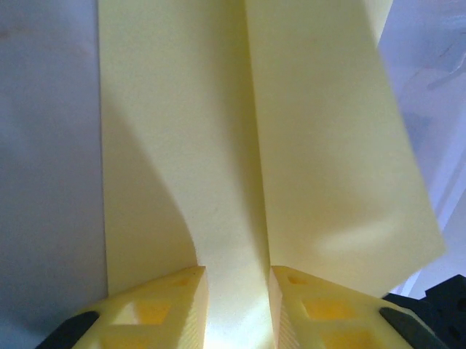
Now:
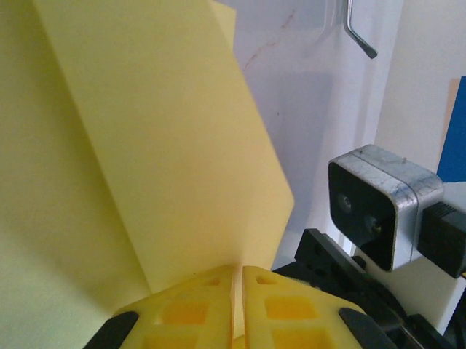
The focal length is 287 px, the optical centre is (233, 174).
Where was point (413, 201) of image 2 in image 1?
out of view
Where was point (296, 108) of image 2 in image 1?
[423, 128]
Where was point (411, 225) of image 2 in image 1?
out of view
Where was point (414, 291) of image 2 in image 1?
out of view
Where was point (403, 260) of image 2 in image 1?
out of view
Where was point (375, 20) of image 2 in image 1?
out of view
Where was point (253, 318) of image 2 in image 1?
on the gripper
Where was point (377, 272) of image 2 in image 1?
out of view
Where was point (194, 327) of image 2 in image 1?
on the gripper
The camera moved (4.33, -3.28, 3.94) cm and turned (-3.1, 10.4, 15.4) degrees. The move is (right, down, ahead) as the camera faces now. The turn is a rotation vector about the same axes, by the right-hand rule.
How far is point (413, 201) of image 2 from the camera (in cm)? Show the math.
Match in image 1: out of view, so can't triangulate
Depth ≈ 10.3 cm
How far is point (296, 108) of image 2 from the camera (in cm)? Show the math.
Match in image 1: (423, 128)
Lens distortion: small
Corrected for the turn = (423, 128) rotated by (3.1, -10.4, -15.4) degrees = (339, 78)
Disparity in x = 339 - 296 = 43 px
Pixels from centre = 339 - 233 = 106 px
Depth = (focal length × move right - pixels from centre × move ahead) / disparity = (287 × 4.33 - 106 × 3.94) / 43 = (1242.71 - 417.64) / 43 = 825.07 / 43 = 19.2 cm
